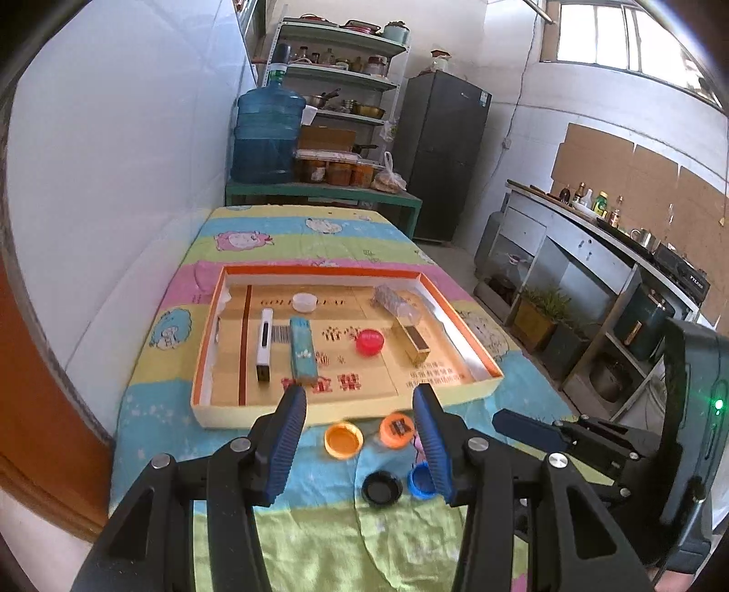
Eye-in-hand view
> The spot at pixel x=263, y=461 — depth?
~70 mm
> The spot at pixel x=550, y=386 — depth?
~318 mm
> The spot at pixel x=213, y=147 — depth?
~568 mm
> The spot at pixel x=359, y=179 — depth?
~1090 mm
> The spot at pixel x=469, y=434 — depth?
~83 mm
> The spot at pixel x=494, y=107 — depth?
~1730 mm
